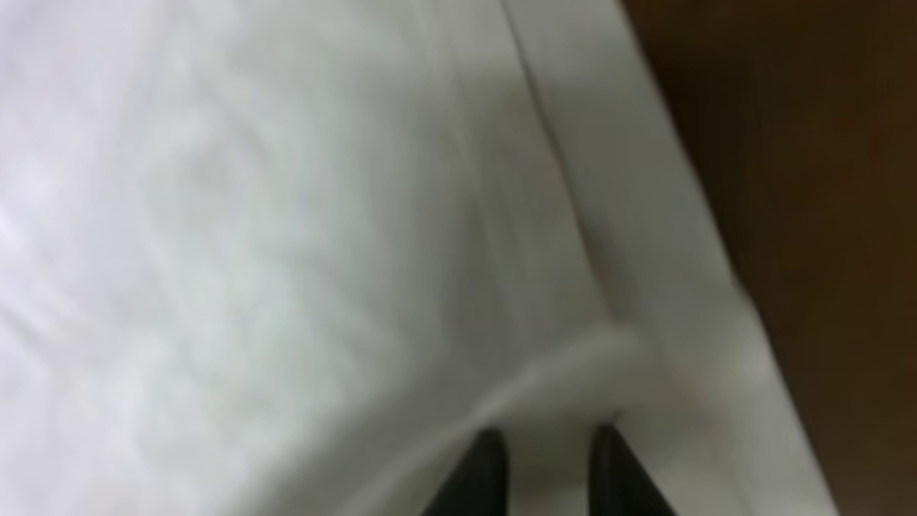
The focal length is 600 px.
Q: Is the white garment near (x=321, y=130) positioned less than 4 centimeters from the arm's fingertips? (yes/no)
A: No.
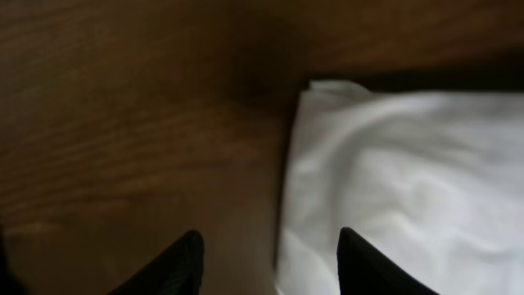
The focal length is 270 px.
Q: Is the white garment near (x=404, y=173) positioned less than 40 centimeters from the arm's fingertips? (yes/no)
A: Yes.
